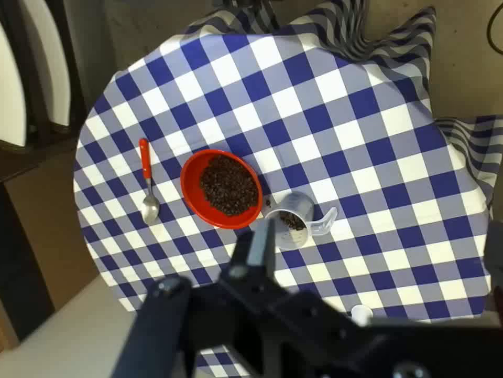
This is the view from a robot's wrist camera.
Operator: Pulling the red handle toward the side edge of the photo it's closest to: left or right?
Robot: left
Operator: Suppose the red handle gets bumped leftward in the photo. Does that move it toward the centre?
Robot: no
